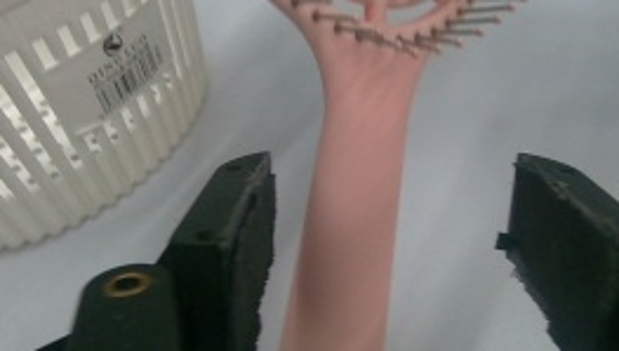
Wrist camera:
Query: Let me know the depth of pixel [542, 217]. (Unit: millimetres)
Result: 85
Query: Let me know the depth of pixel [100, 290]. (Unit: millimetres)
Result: 67
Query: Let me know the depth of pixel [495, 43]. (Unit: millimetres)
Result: 280
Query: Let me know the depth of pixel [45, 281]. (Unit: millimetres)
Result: 201
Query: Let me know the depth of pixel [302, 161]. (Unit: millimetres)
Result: 233
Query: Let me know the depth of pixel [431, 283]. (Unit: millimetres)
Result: 191
